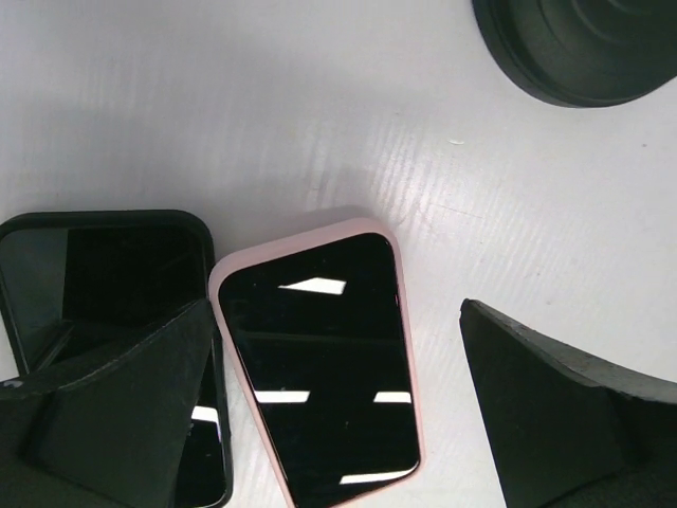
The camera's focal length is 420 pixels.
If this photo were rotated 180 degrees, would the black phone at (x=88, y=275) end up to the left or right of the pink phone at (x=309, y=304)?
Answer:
right
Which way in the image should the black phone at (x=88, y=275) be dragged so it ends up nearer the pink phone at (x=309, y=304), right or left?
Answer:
right
